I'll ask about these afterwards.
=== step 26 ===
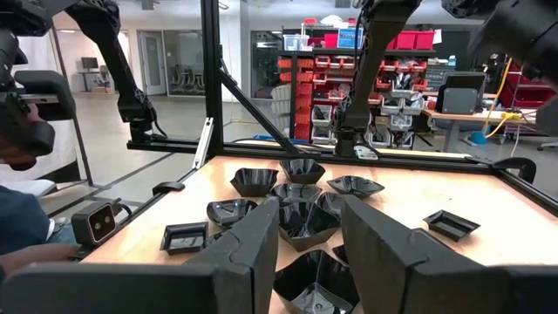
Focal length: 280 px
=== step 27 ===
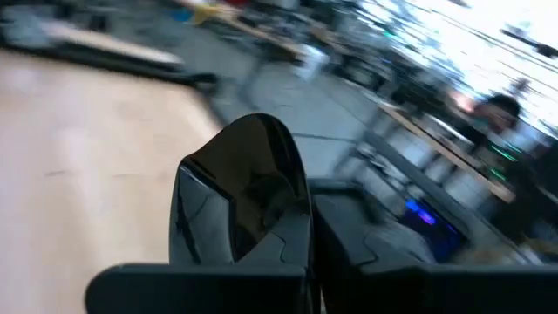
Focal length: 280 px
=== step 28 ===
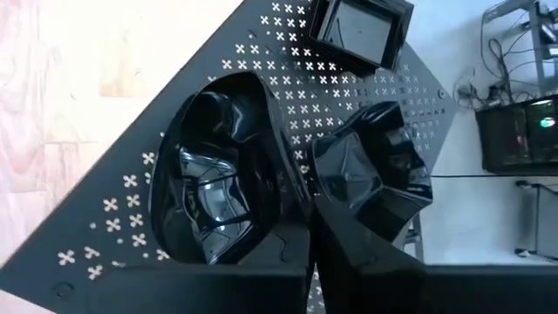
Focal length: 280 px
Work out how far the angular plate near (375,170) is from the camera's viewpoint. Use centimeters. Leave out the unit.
23.2
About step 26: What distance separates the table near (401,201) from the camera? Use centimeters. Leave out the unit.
55.4
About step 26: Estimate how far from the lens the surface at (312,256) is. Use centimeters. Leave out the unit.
33.9
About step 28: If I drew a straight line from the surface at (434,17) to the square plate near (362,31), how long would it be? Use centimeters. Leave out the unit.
225.8
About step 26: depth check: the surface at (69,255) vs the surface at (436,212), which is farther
surface at (436,212)
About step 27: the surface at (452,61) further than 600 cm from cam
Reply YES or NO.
NO.
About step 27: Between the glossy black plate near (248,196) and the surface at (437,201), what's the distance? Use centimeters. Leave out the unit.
250.4
